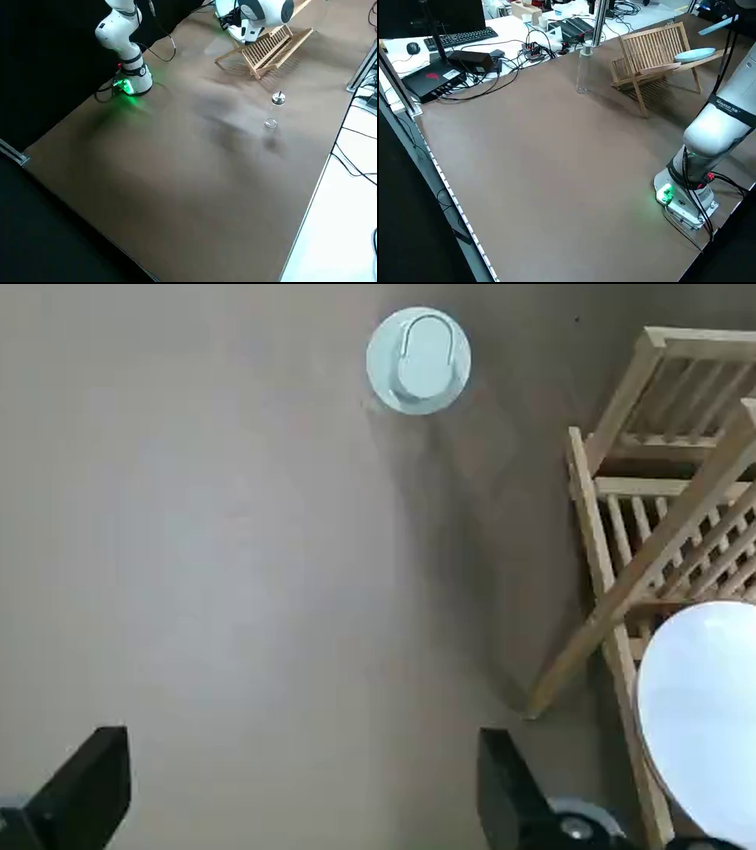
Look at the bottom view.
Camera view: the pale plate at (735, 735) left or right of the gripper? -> Right.
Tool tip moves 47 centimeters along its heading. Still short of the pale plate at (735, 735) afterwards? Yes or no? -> No.
